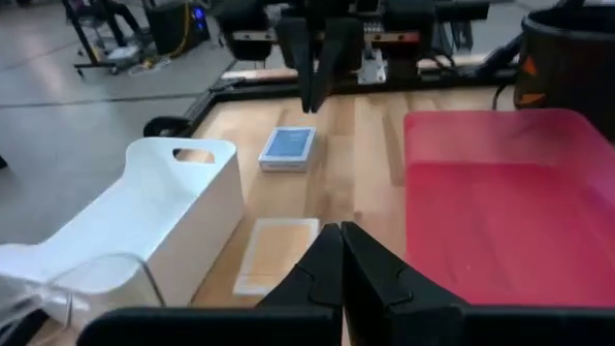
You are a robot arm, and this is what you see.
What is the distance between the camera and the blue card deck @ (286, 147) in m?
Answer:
Roughly 0.47 m.
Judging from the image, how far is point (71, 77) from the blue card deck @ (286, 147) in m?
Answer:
Roughly 4.34 m.
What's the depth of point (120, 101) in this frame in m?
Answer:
Roughly 3.06 m.
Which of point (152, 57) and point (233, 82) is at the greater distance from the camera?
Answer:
Point (152, 57).
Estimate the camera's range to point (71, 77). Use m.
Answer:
Roughly 3.77 m.
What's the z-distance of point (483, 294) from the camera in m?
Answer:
Roughly 0.27 m.
